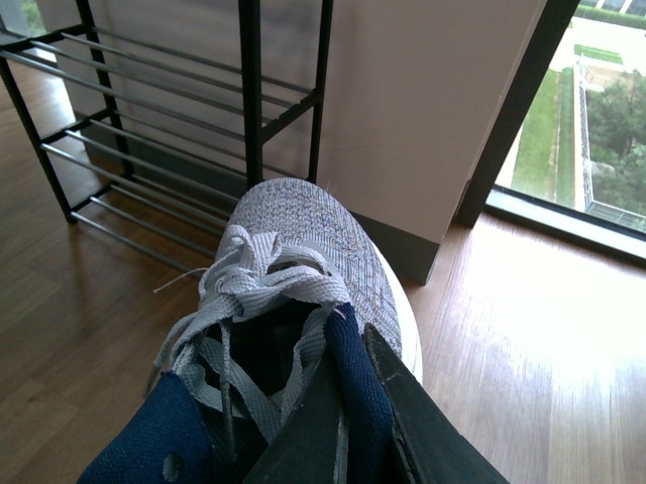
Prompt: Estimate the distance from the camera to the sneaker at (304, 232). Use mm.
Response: Approx. 161 millimeters.

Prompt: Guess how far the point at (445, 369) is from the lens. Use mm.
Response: Approx. 703 millimeters.

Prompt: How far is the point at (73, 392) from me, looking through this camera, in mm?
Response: Approx. 641 millimeters.

